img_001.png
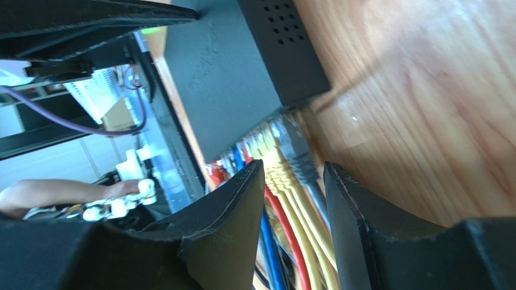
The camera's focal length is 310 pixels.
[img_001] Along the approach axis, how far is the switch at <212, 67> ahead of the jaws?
5.0 cm
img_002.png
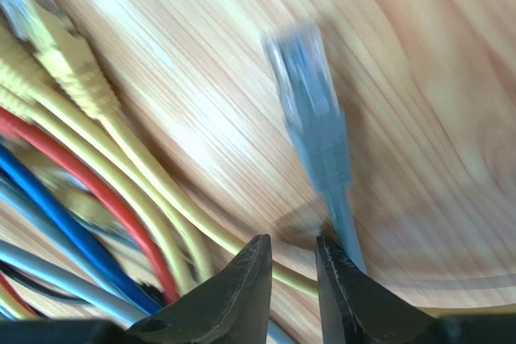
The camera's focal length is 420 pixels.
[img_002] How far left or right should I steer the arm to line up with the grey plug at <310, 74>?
Right 0.3 cm
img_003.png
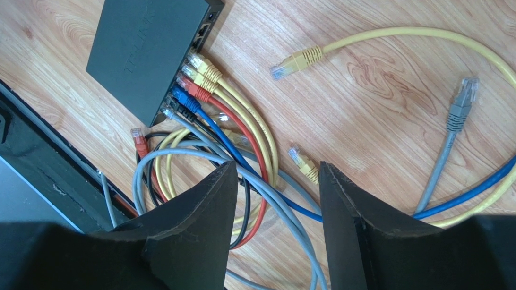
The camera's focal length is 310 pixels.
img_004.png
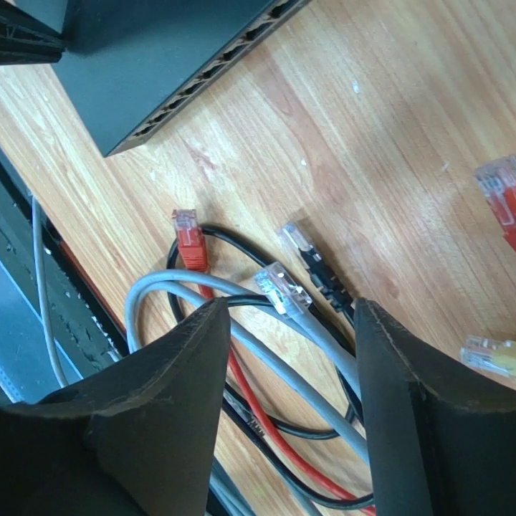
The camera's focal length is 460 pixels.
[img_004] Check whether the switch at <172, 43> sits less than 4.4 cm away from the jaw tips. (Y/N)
N
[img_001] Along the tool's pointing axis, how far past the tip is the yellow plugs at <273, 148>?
1.0 cm
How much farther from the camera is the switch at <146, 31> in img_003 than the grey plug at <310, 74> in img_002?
18.9 cm
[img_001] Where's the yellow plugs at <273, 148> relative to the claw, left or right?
Left
